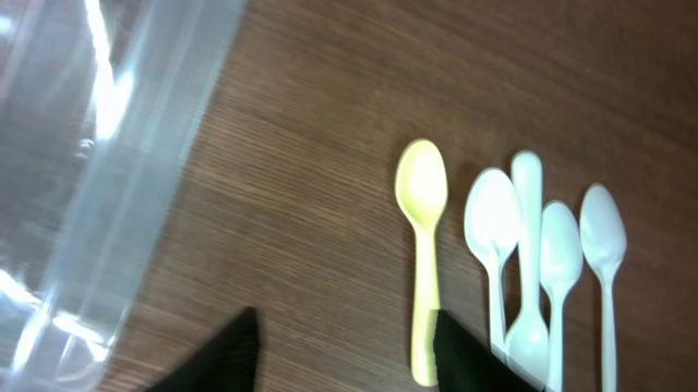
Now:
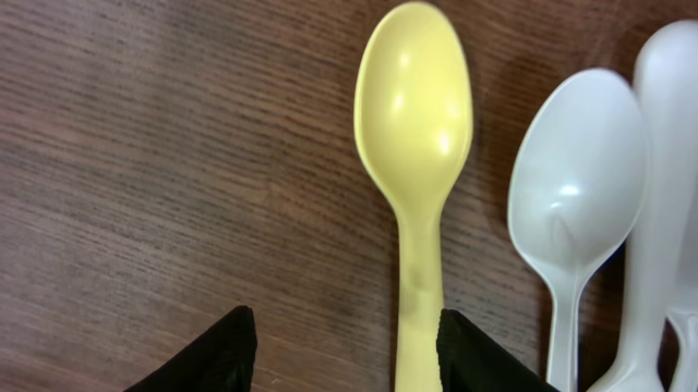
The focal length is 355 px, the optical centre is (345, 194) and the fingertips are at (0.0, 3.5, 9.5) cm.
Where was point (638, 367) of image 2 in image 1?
[531, 311]
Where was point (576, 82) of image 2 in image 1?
[487, 173]
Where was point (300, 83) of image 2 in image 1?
[368, 168]
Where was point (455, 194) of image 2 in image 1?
[438, 223]
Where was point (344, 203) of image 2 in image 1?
[386, 226]
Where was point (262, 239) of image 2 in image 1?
[343, 245]
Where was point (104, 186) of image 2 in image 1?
[261, 215]
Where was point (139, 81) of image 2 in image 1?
[291, 163]
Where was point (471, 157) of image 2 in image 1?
[445, 205]
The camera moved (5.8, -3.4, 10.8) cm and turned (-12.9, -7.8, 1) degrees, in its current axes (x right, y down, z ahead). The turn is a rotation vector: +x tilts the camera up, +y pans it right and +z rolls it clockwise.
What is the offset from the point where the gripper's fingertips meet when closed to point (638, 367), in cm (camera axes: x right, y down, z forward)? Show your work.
In image 1: (531, 311)
Lens distortion: small
With the camera's turn undone = (531, 311) rotated by (12.9, 7.8, -1) degrees = (588, 229)
Parallax in y = 229 - 367 = -138 px
Pixels from centre = 229 - 194 = 35 px
Depth = (focal length * move down - pixels from centre * move ahead) / parallax = (355 * (-3.4) - 35 * 10.8) / (-138) = (-1207 - 378) / (-138) = -1585 / (-138) = 11.5 cm
Right of the camera = (x - centre x) * depth / focal length = (638 - 345) * 11.5 / 355 = 9.5 cm
Down from the camera = (y - centre y) * depth / focal length = (367 - 194) * 11.5 / 355 = 5.6 cm
From the fingertips = (right, down, depth) - fingertips = (9.5, 5.6, 11.5) - (0.0, 3.5, 9.5) = (9.5, 2.1, 2.0) cm
If I closed now, would that point be between the fingertips? no
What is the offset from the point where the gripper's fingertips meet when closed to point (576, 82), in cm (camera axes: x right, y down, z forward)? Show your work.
In image 1: (487, 173)
Lens distortion: small
With the camera's turn undone = (487, 173) rotated by (12.9, 7.8, -1) degrees = (553, 82)
Parallax in x = 553 - 576 = -23 px
Pixels from centre = 553 - 345 = 208 px
Depth = (focal length * move right - pixels from centre * move ahead) / parallax = (355 * 5.8 - 208 * 10.8) / (-23) = (2059 - 2246.4) / (-23) = -187.4 / (-23) = 8.1 cm
Right of the camera = (x - centre x) * depth / focal length = (576 - 345) * 8.1 / 355 = 5.3 cm
Down from the camera = (y - centre y) * depth / focal length = (82 - 194) * 8.1 / 355 = -2.6 cm
From the fingertips = (right, down, depth) - fingertips = (5.3, -2.6, 8.1) - (0.0, 3.5, 9.5) = (5.3, -6.1, -1.4) cm
If I closed now, would that point be between the fingertips? no
